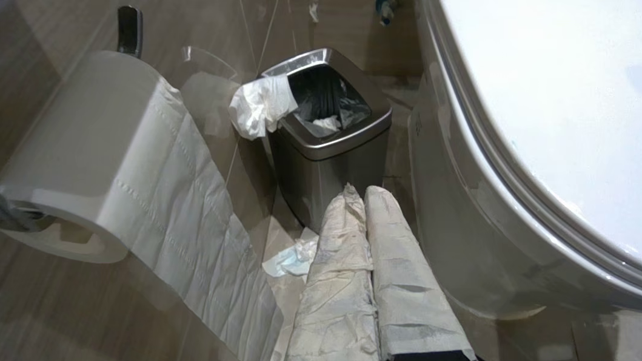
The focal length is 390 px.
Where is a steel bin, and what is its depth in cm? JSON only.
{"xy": [330, 139], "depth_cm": 59.7}
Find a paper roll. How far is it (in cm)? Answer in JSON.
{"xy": [88, 158], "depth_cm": 18.1}
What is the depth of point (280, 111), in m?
0.617
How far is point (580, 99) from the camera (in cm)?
41.3
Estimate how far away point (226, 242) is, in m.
0.334
